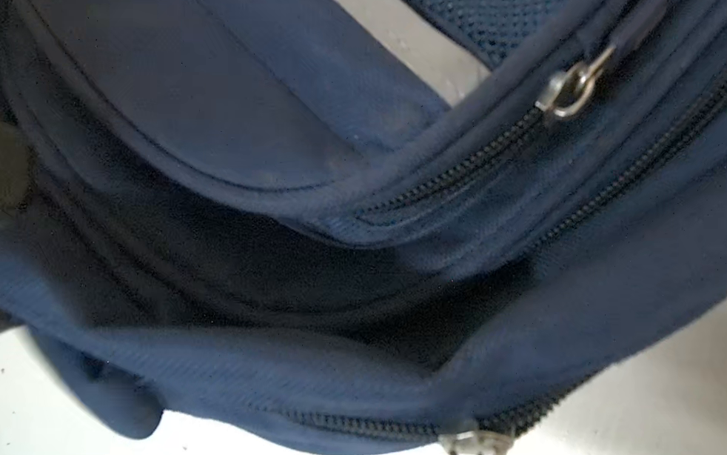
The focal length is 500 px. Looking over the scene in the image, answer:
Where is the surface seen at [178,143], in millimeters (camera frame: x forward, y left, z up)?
(125, 39, 17)

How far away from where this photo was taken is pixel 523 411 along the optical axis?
0.096 meters

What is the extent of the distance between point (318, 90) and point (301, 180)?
1.9 cm

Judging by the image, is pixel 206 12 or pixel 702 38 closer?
pixel 702 38

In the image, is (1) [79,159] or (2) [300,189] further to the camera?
(1) [79,159]

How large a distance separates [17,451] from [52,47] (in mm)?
206

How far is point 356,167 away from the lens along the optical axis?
102 millimetres

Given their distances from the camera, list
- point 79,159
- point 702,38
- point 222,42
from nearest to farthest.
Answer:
point 702,38 < point 222,42 < point 79,159

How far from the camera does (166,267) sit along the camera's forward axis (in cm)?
13.8

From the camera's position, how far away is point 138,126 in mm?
131

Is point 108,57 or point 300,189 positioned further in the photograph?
point 108,57

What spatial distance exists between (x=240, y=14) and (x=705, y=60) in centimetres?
10.4

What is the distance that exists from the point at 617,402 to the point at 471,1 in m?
0.127

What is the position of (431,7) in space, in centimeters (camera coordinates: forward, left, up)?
(10.4, -1.5, 4.2)

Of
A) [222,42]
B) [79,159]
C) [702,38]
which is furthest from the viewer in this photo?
[79,159]

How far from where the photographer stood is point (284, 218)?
113 millimetres

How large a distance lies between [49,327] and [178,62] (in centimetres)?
6.3

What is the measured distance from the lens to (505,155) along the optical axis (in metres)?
0.093

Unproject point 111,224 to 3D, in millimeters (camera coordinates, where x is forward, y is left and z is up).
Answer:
(144, 61, 0)

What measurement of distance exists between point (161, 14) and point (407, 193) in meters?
0.083

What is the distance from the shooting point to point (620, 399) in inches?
5.89

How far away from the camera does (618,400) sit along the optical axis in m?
0.150

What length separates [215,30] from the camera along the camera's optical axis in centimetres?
13.2
